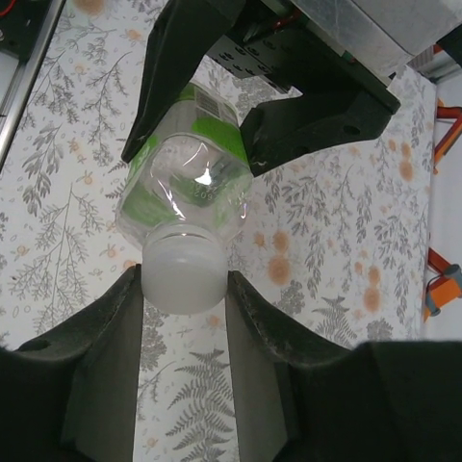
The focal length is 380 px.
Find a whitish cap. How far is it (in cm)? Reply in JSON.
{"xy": [184, 268], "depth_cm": 14.0}
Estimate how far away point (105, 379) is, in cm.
7.6
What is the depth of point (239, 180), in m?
0.175
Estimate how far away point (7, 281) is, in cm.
38.9
